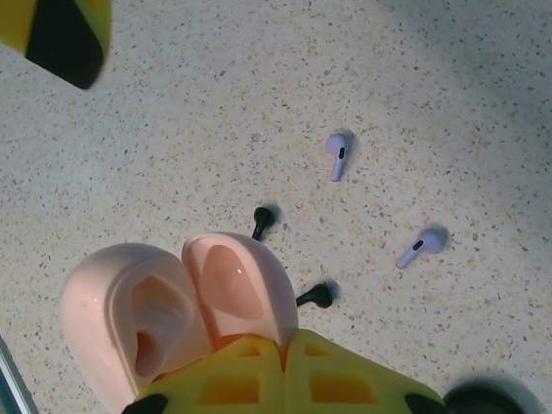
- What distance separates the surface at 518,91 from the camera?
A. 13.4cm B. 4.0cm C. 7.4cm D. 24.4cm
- D. 24.4cm
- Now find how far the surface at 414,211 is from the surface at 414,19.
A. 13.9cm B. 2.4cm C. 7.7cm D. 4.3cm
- A. 13.9cm
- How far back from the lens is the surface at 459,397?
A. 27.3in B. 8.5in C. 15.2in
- B. 8.5in
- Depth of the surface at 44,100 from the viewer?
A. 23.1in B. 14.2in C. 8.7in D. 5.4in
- B. 14.2in
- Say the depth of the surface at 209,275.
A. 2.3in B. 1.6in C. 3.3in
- C. 3.3in
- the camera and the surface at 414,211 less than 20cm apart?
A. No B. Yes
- A. No
